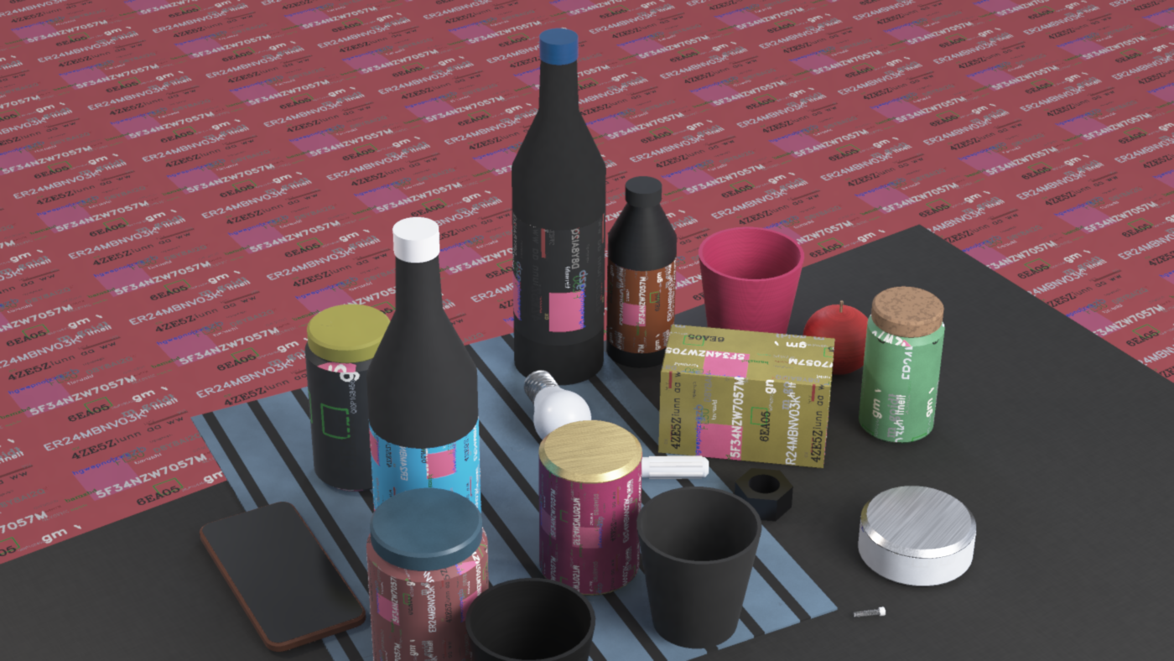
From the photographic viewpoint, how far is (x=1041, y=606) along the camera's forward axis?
5.122ft

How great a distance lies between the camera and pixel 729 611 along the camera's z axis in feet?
4.931

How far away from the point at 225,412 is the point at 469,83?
2597 millimetres

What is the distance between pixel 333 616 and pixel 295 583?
0.156 ft

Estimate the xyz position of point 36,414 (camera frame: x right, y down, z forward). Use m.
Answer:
(-0.851, 0.130, 3.322)

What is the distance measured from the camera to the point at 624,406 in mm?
1768

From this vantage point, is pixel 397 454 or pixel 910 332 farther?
pixel 910 332

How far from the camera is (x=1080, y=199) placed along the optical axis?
3.914 metres

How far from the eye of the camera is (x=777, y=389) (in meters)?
1.663

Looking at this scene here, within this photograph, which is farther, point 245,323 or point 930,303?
point 245,323

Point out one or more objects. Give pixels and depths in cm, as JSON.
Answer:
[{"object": "bulb", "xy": [553, 403], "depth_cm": 169.5}, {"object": "box", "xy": [745, 395], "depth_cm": 167.1}]

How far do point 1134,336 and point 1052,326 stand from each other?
1.723 m

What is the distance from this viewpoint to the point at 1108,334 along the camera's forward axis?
353.5cm

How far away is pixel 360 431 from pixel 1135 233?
2.475 metres

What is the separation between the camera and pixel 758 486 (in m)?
1.662

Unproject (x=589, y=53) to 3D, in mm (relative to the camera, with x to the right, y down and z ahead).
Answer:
(4, -569, 4412)

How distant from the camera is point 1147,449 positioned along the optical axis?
1.725 meters

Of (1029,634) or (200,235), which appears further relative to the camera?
(200,235)
